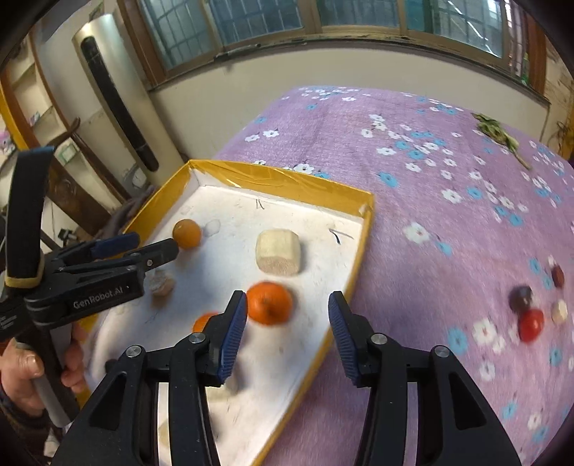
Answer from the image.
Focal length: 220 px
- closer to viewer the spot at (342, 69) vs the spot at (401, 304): the spot at (401, 304)
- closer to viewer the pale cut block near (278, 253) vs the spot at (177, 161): the pale cut block near (278, 253)
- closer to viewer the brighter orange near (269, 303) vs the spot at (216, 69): the brighter orange near (269, 303)
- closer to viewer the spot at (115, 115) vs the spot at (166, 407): the spot at (166, 407)
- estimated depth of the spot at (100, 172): 60.6 centimetres
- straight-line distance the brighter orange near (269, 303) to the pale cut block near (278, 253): 3.9 centimetres
